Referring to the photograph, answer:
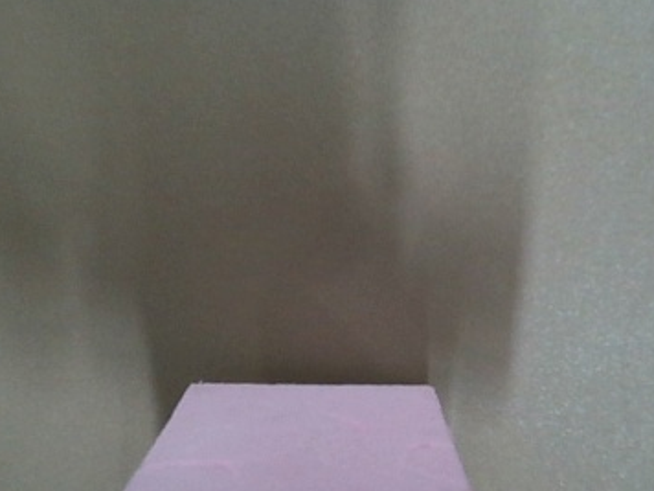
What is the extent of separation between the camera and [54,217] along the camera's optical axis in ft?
0.589

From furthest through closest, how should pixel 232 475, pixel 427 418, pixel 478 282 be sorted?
pixel 478 282 > pixel 427 418 > pixel 232 475

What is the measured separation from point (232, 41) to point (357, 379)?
8.5 cm

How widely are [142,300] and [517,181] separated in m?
0.096

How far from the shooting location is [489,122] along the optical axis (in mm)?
160

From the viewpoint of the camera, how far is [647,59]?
0.152m

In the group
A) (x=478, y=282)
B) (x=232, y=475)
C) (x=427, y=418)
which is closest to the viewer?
(x=232, y=475)

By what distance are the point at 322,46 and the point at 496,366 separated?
0.085 meters

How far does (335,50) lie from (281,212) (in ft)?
0.127

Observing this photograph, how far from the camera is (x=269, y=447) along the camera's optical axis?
0.430 ft

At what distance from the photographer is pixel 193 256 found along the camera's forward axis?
176 mm

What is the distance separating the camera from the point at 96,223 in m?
0.178

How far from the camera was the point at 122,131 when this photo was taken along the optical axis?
17.3cm

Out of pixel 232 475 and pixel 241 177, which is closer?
pixel 232 475

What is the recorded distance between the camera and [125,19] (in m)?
0.168

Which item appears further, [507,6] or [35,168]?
[35,168]

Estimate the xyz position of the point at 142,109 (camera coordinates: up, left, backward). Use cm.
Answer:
(3.2, 4.3, -17.1)

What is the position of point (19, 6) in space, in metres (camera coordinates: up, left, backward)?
(0.055, 0.071, -0.171)

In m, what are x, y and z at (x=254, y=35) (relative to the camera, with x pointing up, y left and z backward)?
(0.047, 0.016, -0.164)

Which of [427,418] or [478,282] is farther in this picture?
[478,282]

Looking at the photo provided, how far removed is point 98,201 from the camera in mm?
177

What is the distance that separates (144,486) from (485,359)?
0.087m

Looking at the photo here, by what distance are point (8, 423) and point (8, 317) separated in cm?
3.1
